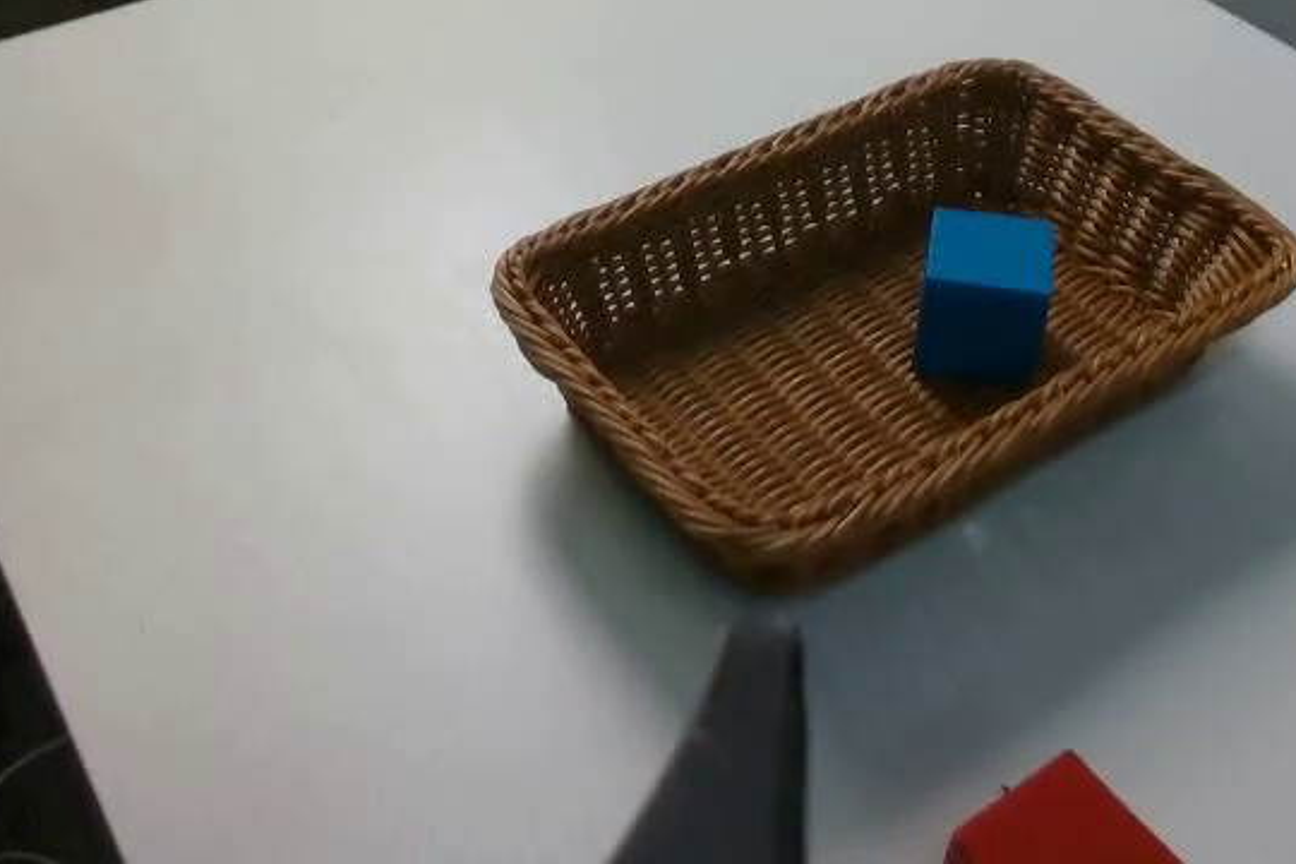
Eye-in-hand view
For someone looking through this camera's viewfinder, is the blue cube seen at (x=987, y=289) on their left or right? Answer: right
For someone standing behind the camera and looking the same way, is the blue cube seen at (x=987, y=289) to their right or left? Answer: right
